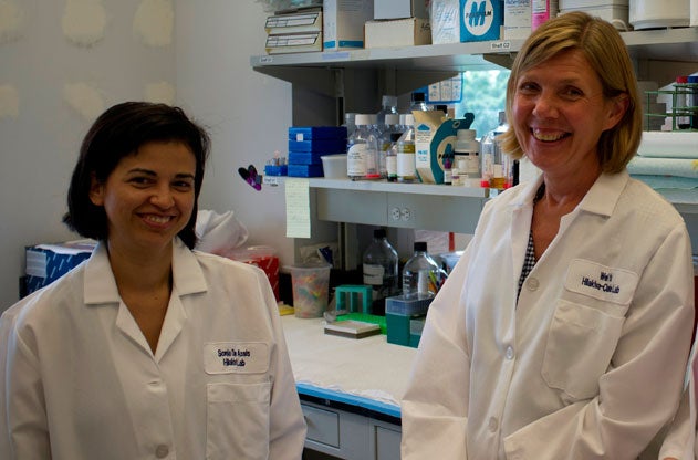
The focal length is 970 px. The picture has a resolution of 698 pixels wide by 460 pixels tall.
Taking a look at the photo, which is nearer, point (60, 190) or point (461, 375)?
point (461, 375)

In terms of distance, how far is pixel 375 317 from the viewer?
330 centimetres

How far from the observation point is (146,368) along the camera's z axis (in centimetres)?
168

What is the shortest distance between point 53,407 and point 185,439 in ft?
0.75

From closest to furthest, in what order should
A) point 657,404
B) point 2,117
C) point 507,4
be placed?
point 657,404
point 507,4
point 2,117

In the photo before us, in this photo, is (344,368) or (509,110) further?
(344,368)

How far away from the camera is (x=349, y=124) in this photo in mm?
3389

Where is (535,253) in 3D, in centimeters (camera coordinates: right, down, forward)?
(35, 4, 183)

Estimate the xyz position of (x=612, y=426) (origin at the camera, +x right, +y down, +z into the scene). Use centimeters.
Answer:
(45, 33, 164)

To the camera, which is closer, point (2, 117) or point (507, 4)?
point (507, 4)

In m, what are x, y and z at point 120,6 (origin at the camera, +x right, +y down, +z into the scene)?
(-0.89, -0.87, 3.75)

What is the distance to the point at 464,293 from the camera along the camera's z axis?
6.31 feet

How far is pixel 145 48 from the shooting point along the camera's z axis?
3.84m

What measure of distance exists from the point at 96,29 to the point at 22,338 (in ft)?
7.50

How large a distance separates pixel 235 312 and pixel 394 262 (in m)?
1.74

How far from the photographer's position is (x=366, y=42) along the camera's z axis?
310cm

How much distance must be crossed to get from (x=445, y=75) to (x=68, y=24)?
4.61ft

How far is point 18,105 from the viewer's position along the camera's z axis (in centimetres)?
347

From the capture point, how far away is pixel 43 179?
11.6 feet

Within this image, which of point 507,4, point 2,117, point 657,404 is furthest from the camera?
point 2,117

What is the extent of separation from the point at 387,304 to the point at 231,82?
4.10ft

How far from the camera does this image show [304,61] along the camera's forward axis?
3.24 m

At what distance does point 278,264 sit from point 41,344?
6.67 ft
